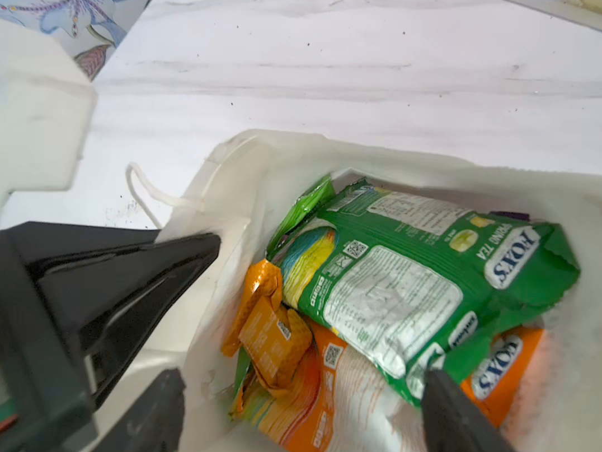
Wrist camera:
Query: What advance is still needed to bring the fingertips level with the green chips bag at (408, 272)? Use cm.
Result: around 10.5 centimeters
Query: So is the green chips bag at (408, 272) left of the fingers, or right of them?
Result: right
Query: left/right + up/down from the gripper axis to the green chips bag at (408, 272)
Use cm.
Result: 6.4 centimeters right and 5.4 centimeters down
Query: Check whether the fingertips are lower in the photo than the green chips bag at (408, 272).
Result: yes
